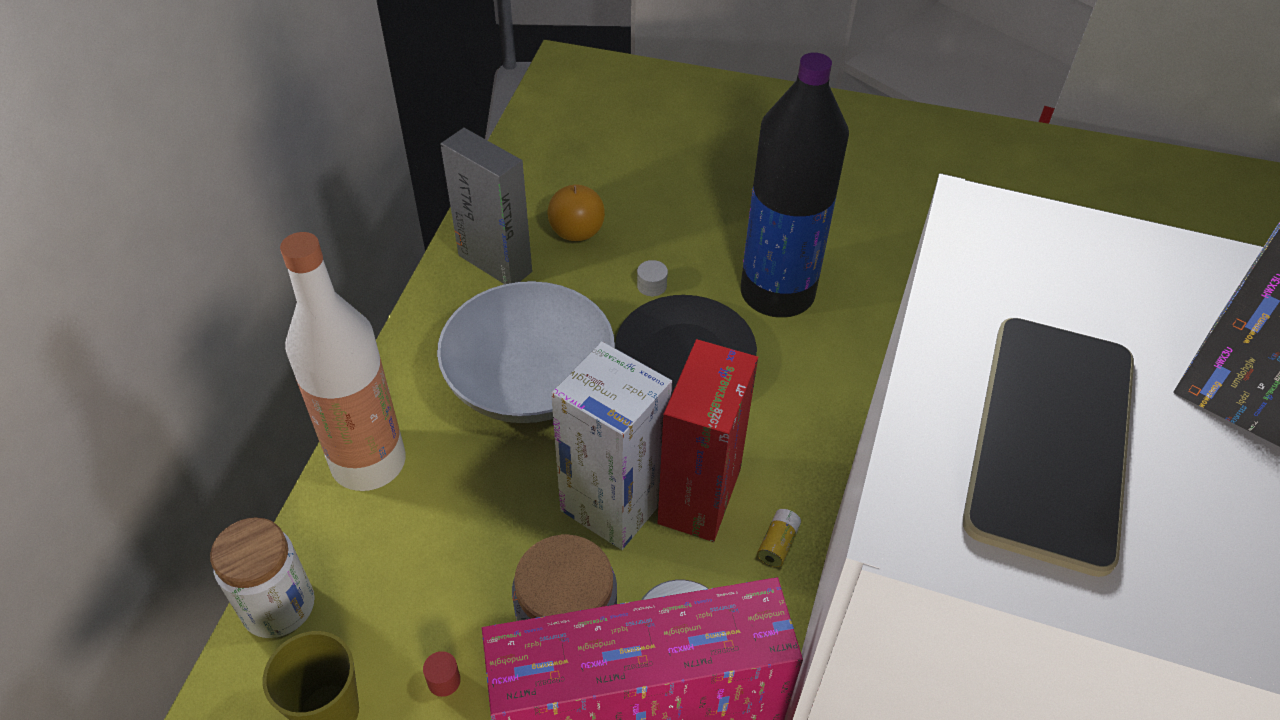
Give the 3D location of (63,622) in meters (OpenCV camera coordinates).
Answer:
(-0.637, 0.290, 1.174)

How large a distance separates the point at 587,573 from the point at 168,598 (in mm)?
787

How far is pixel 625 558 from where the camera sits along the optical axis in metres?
1.012

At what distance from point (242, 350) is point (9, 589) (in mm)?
439

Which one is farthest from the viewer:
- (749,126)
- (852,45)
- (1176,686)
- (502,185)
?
(852,45)

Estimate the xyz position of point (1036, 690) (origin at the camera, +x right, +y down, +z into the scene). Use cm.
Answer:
(20.0, 16.7, 53.6)

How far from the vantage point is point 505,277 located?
1.227 m

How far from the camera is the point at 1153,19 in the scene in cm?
135.7

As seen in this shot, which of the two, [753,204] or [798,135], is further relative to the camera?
[753,204]

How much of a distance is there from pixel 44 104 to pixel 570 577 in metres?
0.662

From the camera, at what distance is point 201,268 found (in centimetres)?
129.3

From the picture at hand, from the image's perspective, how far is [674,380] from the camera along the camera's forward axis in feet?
3.761

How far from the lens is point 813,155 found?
103.3cm

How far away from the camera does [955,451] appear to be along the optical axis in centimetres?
55.1

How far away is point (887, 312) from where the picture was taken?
1220 mm

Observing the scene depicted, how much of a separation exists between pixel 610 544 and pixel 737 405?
0.697 feet

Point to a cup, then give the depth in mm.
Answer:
(312, 678), 908 mm

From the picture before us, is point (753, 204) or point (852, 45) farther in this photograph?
point (852, 45)
